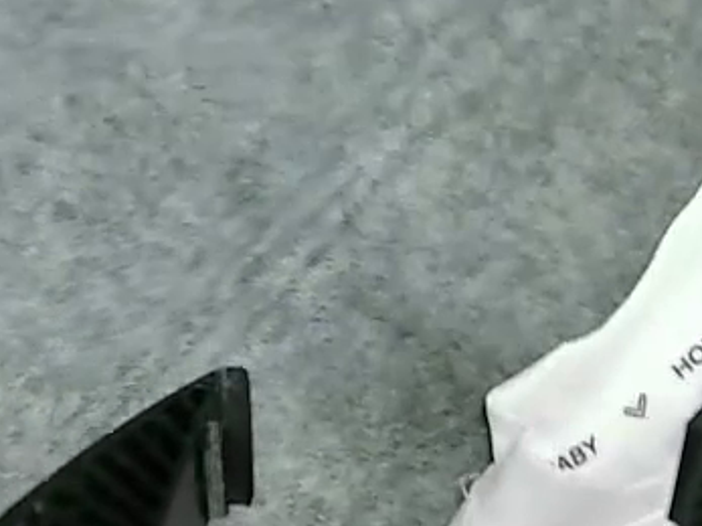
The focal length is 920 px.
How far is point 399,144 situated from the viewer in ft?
0.572

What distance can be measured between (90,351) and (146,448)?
0.219 ft

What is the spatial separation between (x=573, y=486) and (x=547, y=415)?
0.013 meters

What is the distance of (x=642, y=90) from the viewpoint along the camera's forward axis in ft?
0.582

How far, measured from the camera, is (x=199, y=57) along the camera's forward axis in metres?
0.169

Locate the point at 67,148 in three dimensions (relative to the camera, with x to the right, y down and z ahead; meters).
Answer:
(-0.053, -0.021, 0.169)

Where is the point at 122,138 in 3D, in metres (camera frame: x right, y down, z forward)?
(-0.043, -0.023, 0.170)

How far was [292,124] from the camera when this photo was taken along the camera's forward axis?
17.2cm

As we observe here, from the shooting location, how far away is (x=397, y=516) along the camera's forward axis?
18.4 cm

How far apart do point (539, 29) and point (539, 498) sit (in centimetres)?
8.7

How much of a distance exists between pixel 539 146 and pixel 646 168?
0.021 metres

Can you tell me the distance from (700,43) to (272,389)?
0.104m

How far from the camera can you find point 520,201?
0.178 meters

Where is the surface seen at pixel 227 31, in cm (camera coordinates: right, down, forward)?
(-2.3, -4.3, 16.8)

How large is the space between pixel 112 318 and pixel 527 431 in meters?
0.082

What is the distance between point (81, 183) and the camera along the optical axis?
0.170m

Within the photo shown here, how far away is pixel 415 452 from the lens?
0.600 ft

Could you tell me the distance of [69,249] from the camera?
0.563 ft
